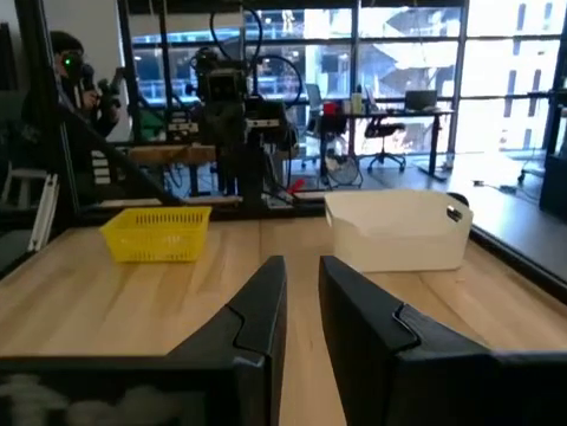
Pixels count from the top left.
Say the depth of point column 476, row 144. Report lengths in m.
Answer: 4.470
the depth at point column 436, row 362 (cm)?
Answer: 5.4
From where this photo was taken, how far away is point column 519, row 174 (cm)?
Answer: 401.1
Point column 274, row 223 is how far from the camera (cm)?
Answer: 75.0
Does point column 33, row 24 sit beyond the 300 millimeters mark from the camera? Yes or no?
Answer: yes
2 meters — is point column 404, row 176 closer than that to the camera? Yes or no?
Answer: no
